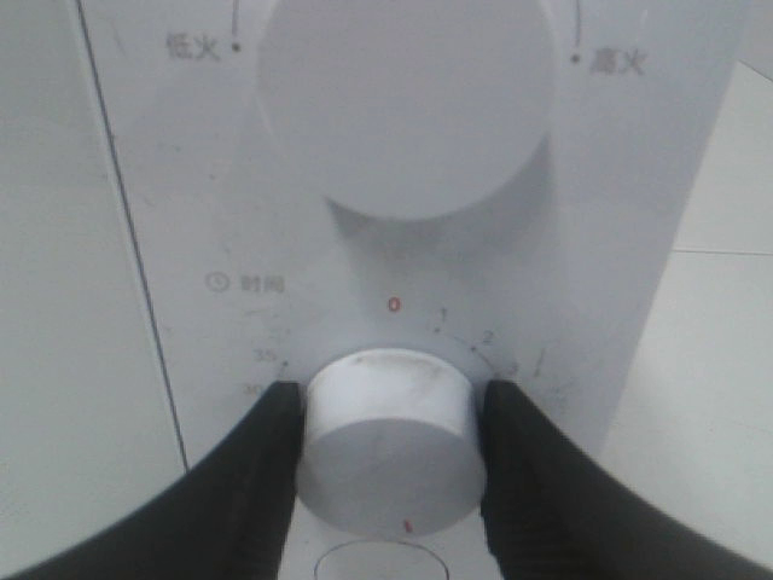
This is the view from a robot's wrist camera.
The timer knob located at (388, 450) sits 1.2 centimeters from the gripper's fingertips.
